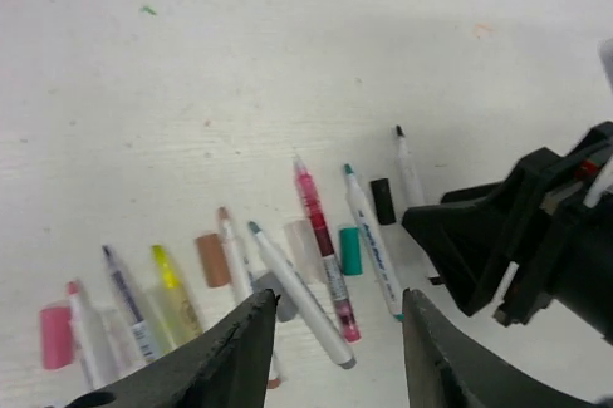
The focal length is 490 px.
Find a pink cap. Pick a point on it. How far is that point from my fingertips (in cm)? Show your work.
Where the fingertips would meet: pixel (344, 303), depth ≈ 14.8 cm
Pink cap: pixel (57, 338), depth ≈ 25.2 cm
Ahead = object depth − fingertip depth = 25.2 − 14.8 = 10.4 cm
Right of the fingertips ≈ -15.6 cm
Down from the fingertips ≈ 3.6 cm
Distance = √(ahead² + right² + down²) = √(10.4² + (-15.6)² + 3.6²) = 19.1 cm
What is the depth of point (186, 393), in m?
0.077
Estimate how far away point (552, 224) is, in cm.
21.5
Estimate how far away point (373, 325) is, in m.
0.327
